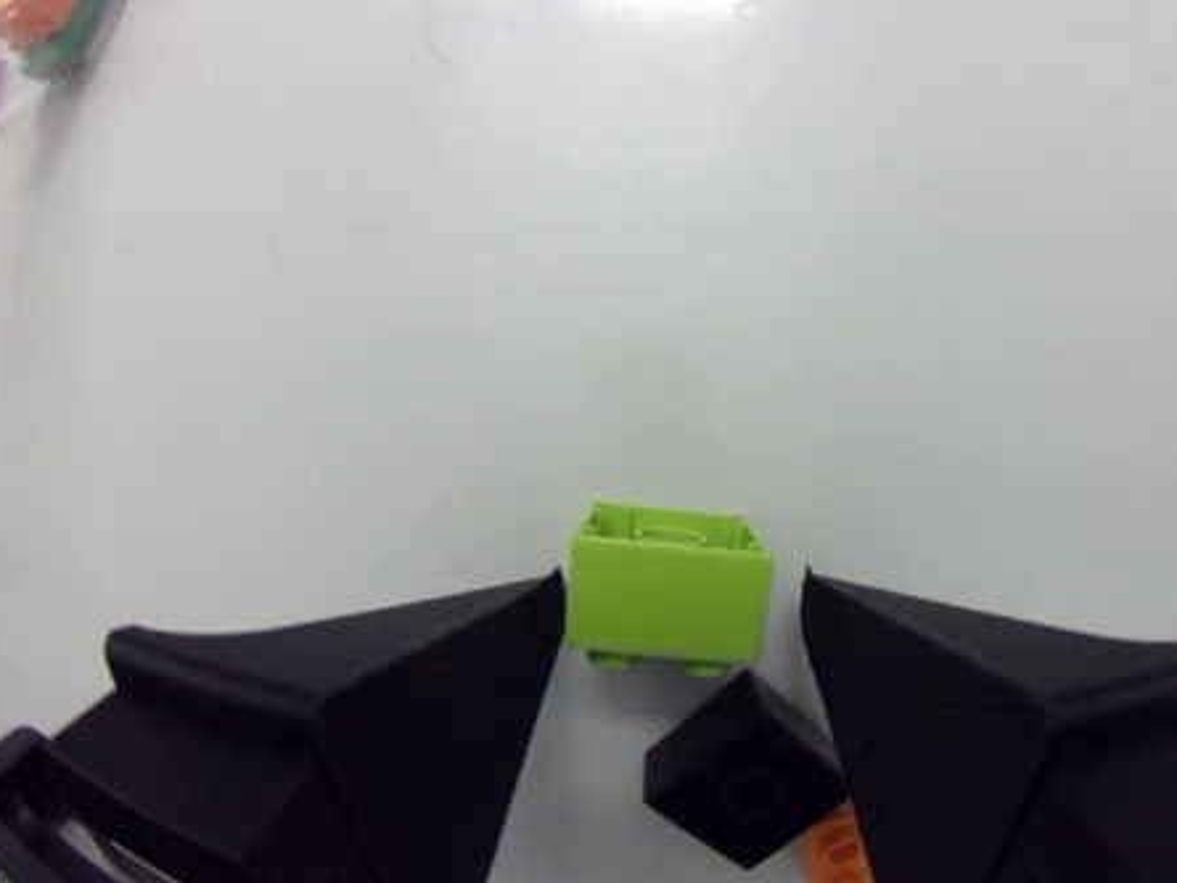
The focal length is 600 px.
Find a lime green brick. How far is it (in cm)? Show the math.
Location: (670, 582)
Opposite edges: (563, 579), (769, 597)
Span in the image = √((769 − 563)² + (597 − 579)²) = 207 px
Physical span ≈ 3.3 cm
Depth = focal length × physical span / span in the image = 600 × 3.3 / 207 = 9.6 cm
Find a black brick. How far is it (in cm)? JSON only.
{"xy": [747, 767], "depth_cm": 10.2}
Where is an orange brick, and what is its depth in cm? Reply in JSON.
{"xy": [837, 852], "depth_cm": 11.0}
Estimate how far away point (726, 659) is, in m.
0.09
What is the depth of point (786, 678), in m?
0.12
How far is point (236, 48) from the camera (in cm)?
10.9
